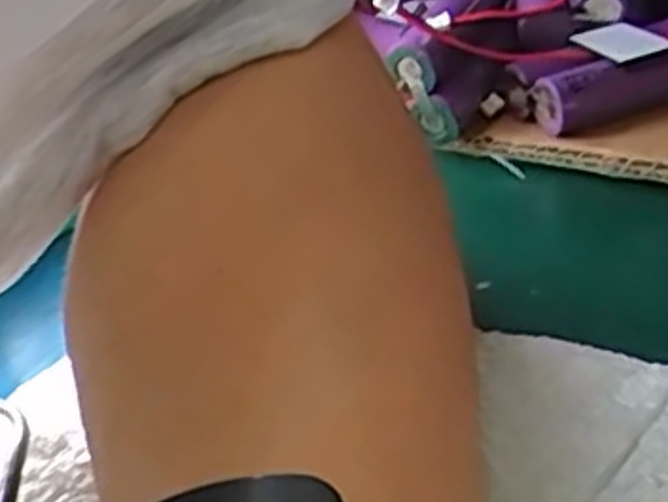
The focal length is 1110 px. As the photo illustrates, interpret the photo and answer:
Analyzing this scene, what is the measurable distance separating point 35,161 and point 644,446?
0.428 feet

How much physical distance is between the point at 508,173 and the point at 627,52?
0.169 feet

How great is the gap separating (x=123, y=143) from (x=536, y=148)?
0.541 ft

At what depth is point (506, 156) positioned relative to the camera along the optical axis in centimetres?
35.4

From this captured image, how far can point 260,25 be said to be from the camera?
0.22m

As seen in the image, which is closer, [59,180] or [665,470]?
[665,470]

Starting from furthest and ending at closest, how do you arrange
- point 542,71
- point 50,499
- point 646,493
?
point 542,71 → point 50,499 → point 646,493

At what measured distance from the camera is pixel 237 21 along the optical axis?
0.719 feet

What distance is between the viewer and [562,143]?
34.1cm

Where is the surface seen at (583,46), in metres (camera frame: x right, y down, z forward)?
(0.080, -0.065, 0.357)

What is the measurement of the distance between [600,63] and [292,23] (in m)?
0.15

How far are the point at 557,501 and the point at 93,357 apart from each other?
90 mm

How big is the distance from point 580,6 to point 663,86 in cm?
3.8

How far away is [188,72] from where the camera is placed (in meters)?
0.22

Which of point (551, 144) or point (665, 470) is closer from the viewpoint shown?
point (665, 470)

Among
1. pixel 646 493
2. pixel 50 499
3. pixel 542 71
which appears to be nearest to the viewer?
pixel 646 493

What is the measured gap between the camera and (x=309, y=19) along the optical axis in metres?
0.23

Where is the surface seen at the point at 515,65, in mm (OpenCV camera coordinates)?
(57, -58, 349)

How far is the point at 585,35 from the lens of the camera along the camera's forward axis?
364 mm

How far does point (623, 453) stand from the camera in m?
0.21

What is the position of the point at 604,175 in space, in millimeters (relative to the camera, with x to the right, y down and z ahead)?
(82, -23, 335)

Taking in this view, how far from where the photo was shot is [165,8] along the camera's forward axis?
0.21 m
